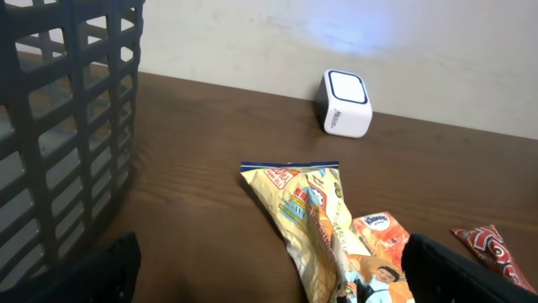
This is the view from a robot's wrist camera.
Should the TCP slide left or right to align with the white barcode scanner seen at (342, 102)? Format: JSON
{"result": "right"}
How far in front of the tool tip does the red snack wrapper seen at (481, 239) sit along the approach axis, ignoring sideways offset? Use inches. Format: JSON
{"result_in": 7.1}
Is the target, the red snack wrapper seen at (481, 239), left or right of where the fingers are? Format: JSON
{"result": "right"}
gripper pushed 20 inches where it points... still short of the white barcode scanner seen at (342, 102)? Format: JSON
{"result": false}
